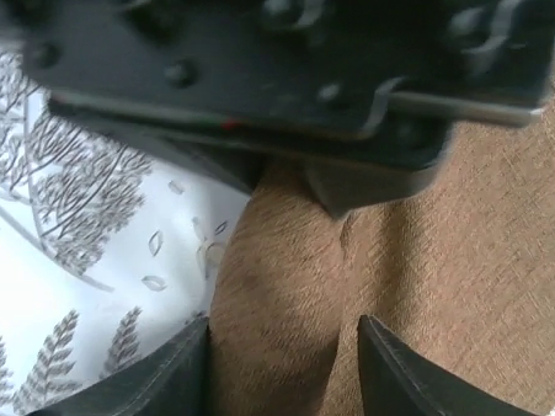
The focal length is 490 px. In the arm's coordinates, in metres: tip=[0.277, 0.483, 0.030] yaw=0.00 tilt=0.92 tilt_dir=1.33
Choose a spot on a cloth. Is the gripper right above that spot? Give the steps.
Cloth: pixel (508, 272)
Going straight down, the gripper lands at: (285, 328)
Error right in the picture ≈ 0.095 m
Error up in the picture ≈ 0.017 m
Picture right, in the arm's axes = (cos(yaw), sin(yaw)) = (cos(0.00), sin(0.00)) = (1.000, 0.000)
Picture up, in the arm's axes = (-sin(yaw), cos(yaw)) = (0.000, 1.000)
Move = error right * picture right + error up * picture up = 0.095 * (1.000, 0.000) + 0.017 * (0.000, 1.000) = (0.095, 0.017) m
Target = tip + move = (0.277, 0.483) + (0.095, 0.017) = (0.372, 0.500) m
Length of the move = sqrt(0.095^2 + 0.017^2) = 0.097 m
Lined up (within 0.02 m)? 0.097 >= 0.02, so no
